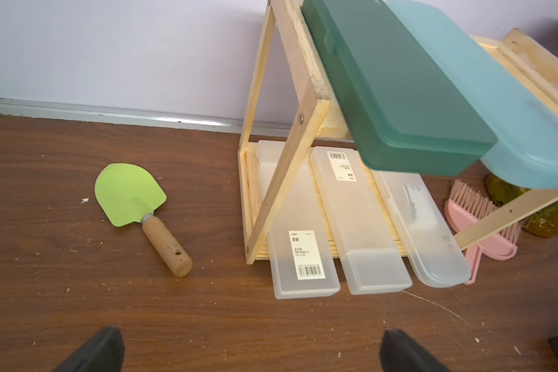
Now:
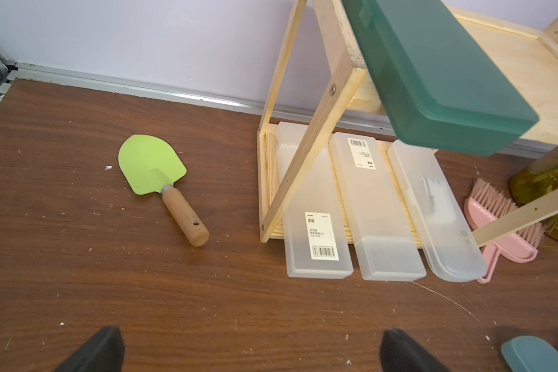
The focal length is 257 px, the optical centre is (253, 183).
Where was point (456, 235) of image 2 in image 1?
[439, 240]
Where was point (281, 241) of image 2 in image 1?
[267, 262]
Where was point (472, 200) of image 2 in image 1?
[451, 201]
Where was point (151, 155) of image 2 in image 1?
[129, 184]
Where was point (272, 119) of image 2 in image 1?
[251, 138]
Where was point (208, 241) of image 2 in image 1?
[192, 269]
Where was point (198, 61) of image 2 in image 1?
[174, 84]
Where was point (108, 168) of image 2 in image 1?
[84, 200]
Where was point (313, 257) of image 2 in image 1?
[299, 277]
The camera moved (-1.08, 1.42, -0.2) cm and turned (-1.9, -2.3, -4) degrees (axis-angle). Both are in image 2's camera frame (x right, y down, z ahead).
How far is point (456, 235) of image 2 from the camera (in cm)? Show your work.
Match in image 1: (439, 240)
Lens distortion: small
Without the rotation = (439, 240) rotated by (1.9, 2.3, 4) degrees = (449, 246)
Parallax in y = 246 - 235 = 11 px
Pixels from centre = 246 - 183 = 63 px
Depth = (focal length * move down - pixels from centre * move ahead) / parallax = (257 * 1.42 - 63 * (-0.2)) / 11 = (364.94 - (-12.6)) / 11 = 377.54 / 11 = 34.3 cm
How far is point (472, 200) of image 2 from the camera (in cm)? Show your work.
Match in image 1: (451, 201)
Lens distortion: small
Without the rotation = (451, 201) rotated by (1.9, 2.3, 4) degrees = (466, 207)
Parallax in y = 207 - 200 = 7 px, too small to triangulate
Depth ~ 44.3 cm
